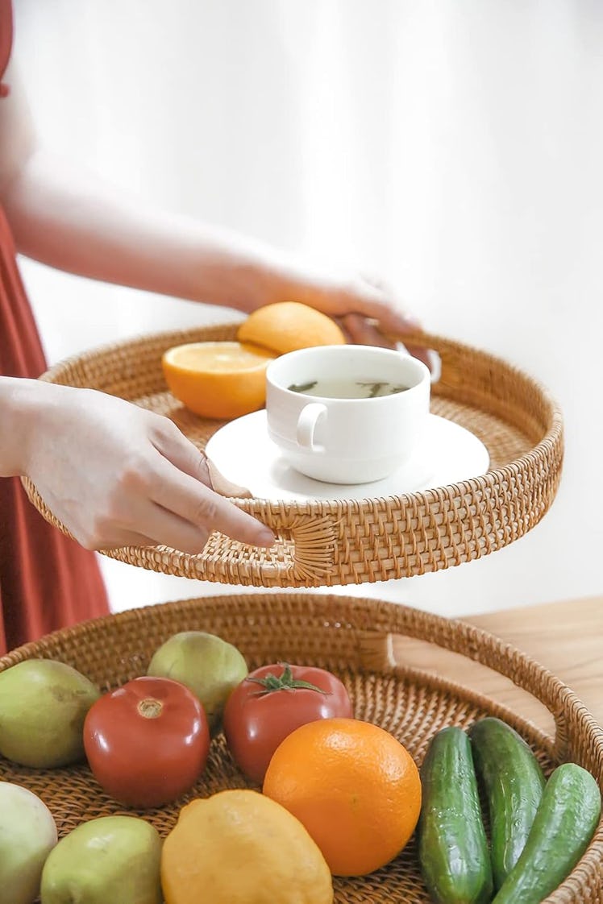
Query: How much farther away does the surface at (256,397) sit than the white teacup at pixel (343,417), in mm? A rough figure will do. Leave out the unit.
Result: 145
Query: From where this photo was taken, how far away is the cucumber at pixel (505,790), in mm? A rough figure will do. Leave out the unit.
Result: 866
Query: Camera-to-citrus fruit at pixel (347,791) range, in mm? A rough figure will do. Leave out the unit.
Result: 814
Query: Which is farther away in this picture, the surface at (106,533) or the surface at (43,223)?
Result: surface at (43,223)
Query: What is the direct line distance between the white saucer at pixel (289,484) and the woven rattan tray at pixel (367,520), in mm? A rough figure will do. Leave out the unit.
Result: 89
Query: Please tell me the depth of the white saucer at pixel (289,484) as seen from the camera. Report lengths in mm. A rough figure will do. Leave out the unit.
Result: 849
